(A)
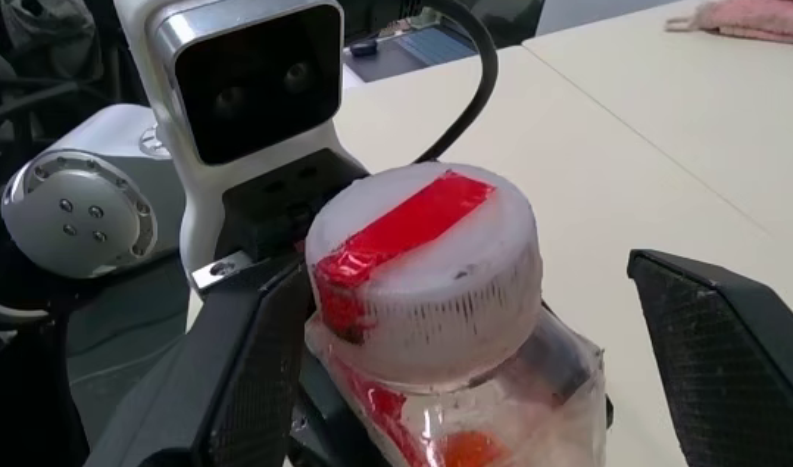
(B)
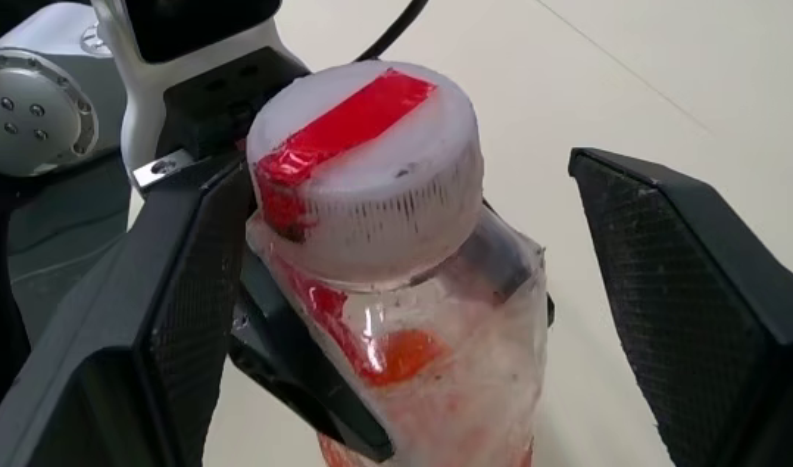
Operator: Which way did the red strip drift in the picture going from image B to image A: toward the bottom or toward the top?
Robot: Toward the bottom.
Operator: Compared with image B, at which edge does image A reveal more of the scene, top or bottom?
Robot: Top.
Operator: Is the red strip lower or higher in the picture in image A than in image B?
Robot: Lower.
